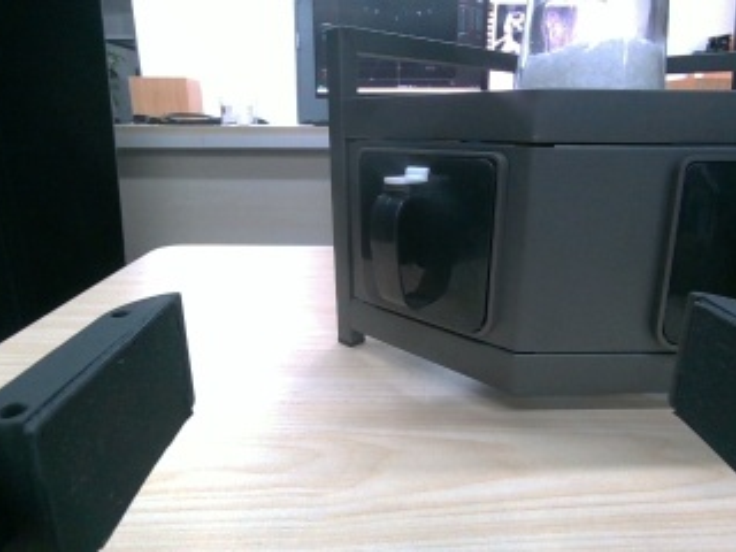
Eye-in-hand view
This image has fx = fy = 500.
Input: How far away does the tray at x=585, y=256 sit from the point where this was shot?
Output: Somewhere near 8.2 inches.
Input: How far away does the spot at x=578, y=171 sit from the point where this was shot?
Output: Somewhere near 7.8 inches.
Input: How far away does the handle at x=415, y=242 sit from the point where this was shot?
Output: Somewhere near 9.1 inches.
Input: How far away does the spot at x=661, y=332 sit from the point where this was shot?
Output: Somewhere near 8.5 inches.
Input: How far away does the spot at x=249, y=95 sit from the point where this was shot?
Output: Somewhere near 157.2 inches.
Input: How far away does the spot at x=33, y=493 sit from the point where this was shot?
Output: Somewhere near 2.3 inches.
